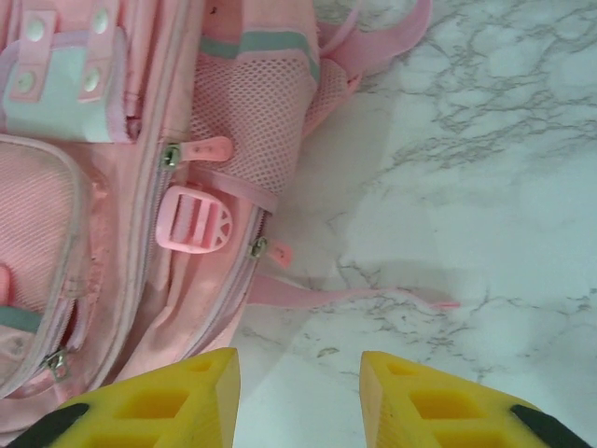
**Question:** the depth at the spot at (x=329, y=299) in cm?
**Answer:** ~24.6 cm

**Question:** How far does the camera sit from the spot at (x=194, y=119) in cm?
**Answer:** ~20.7 cm

**Question:** Who's farther from the camera here, the spot at (x=476, y=315) or the spot at (x=16, y=353)?
**Answer:** The spot at (x=476, y=315)

**Question:** Looking at this photo, what's the depth of the spot at (x=348, y=276) in cm?
**Answer:** ~24.5 cm

**Question:** Say the depth of the spot at (x=369, y=283). Give it in cm.
**Answer:** ~24.0 cm

